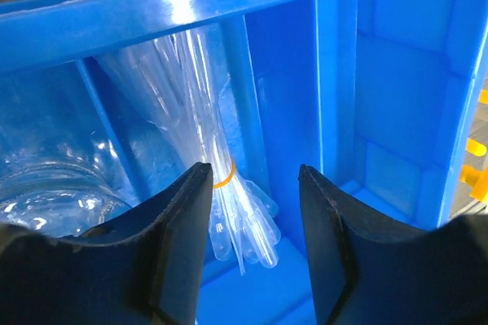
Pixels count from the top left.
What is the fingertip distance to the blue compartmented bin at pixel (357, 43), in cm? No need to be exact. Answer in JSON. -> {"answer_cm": 12}
